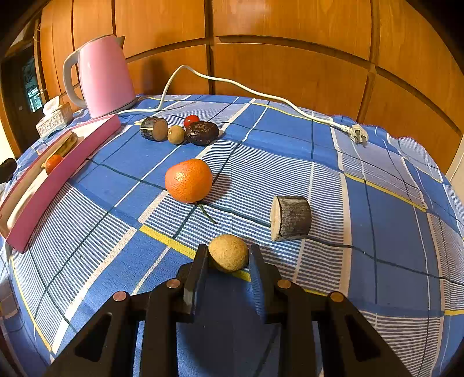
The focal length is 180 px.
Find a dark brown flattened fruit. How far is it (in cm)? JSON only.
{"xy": [202, 132], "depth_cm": 21.5}
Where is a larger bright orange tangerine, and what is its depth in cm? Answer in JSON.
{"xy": [189, 180], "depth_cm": 13.5}
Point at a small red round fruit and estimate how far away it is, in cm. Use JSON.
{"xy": [191, 119], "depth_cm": 24.1}
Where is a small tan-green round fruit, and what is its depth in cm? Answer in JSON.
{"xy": [176, 134], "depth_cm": 21.8}
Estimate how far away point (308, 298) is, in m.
0.069
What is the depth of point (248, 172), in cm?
18.4
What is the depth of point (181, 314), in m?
0.064
